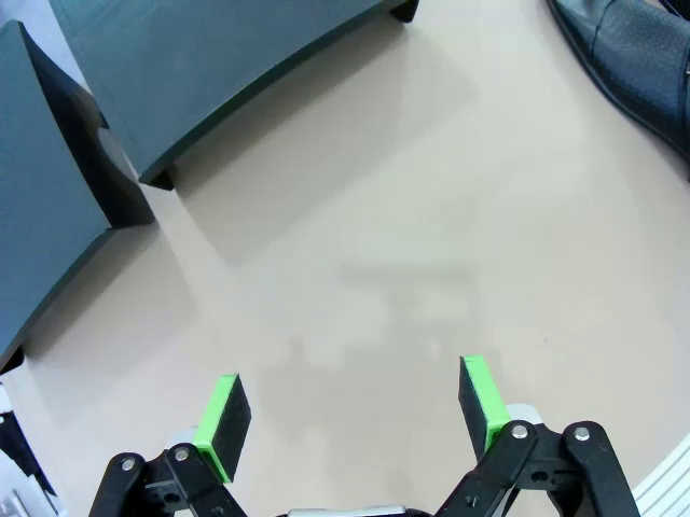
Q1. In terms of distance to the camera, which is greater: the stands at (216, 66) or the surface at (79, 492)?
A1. The surface at (79, 492) is more distant.

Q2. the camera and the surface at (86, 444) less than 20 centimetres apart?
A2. No

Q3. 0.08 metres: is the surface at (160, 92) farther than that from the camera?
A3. Yes

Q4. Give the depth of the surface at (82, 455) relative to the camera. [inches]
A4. Looks like 10.7 inches.

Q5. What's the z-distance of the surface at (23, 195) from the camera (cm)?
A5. The surface at (23, 195) sits about 20.8 centimetres away.

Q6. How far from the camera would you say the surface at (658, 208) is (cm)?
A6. The depth is 21.8 centimetres.

